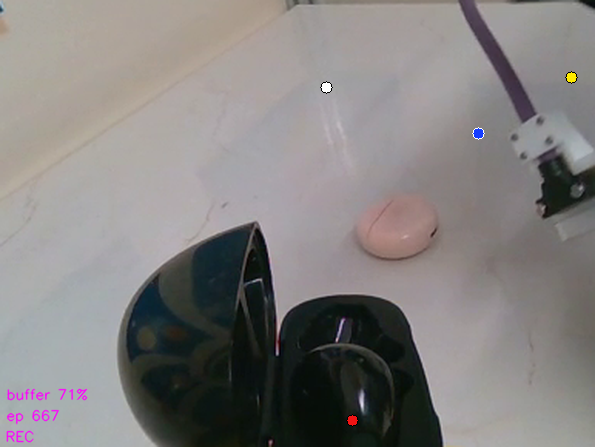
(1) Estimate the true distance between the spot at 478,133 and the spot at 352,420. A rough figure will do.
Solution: 42 centimeters
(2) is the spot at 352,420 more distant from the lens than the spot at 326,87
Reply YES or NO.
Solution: NO
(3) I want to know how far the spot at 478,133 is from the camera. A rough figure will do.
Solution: 46 centimeters
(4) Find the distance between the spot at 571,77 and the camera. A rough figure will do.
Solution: 49 centimeters
